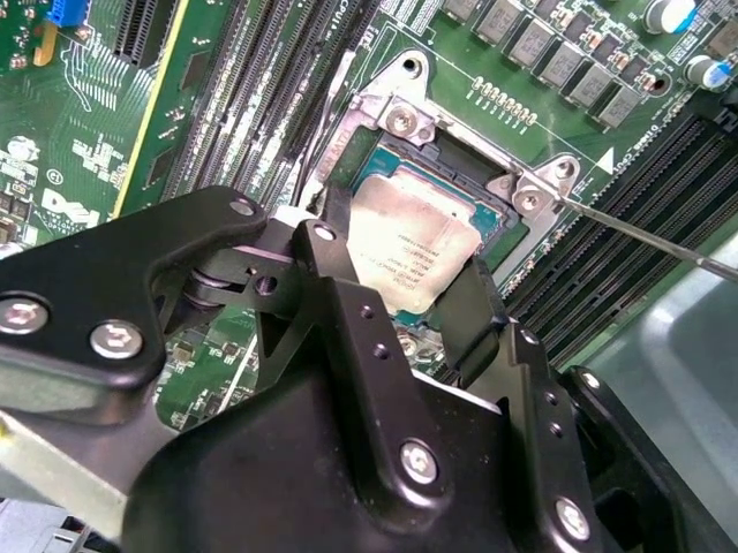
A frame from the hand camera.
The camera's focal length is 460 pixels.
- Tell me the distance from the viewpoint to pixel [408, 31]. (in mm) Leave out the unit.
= 123
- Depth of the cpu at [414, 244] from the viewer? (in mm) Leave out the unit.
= 148
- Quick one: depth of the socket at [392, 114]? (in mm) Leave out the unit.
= 129
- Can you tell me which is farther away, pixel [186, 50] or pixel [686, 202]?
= pixel [686, 202]
